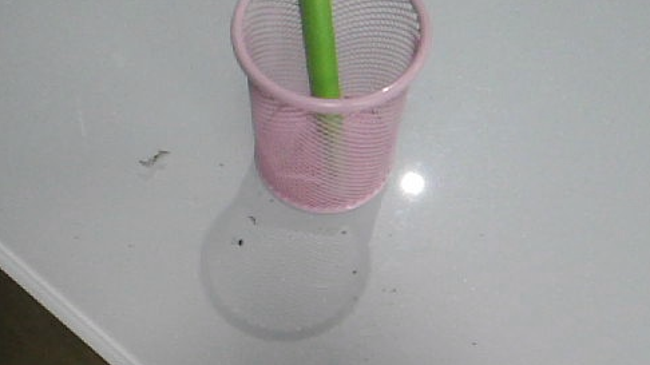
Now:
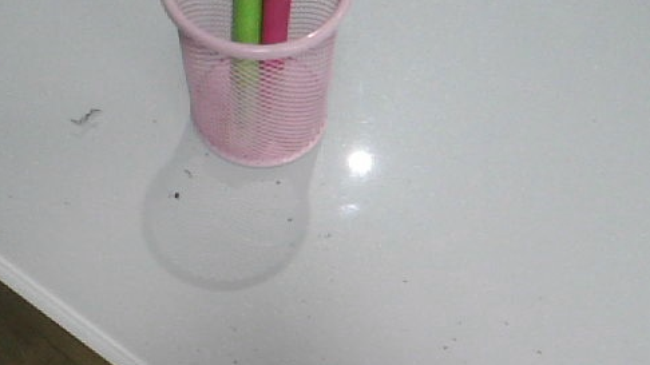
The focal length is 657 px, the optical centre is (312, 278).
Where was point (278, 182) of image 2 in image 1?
[342, 230]
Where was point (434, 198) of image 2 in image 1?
[504, 252]
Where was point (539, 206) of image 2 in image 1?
[618, 264]
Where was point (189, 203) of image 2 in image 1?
[252, 251]
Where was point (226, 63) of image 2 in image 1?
[295, 114]
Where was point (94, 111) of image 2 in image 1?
[161, 153]
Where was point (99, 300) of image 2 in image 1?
[158, 347]
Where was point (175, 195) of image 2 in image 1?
[239, 242]
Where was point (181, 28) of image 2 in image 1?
[251, 79]
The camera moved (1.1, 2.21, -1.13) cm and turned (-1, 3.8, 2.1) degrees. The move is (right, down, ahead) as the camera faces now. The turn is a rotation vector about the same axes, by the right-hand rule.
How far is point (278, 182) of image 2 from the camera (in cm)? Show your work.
Match in image 1: (342, 230)
Lens distortion: small
Corrected for the turn = (342, 230) rotated by (1, -3.8, -2.1) degrees = (296, 218)
Disparity in y = 218 - 182 = 36 px
Pixels from centre = 218 - 278 = -60 px
Depth = (focal length * move down - pixels from centre * move ahead) / disparity = (657 * 2.21 - (-60) * (-1.13)) / 36 = (1451.97 - 67.8) / 36 = 1384.17 / 36 = 38.4 cm
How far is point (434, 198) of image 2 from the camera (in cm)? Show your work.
Match in image 1: (504, 252)
Lens distortion: small
Corrected for the turn = (504, 252) rotated by (1, -3.8, -2.1) degrees = (456, 235)
Disparity in y = 235 - 198 = 37 px
Pixels from centre = 235 - 278 = -43 px
Depth = (focal length * move down - pixels from centre * move ahead) / disparity = (657 * 2.21 - (-43) * (-1.13)) / 37 = (1451.97 - 48.59) / 37 = 1403.38 / 37 = 37.9 cm
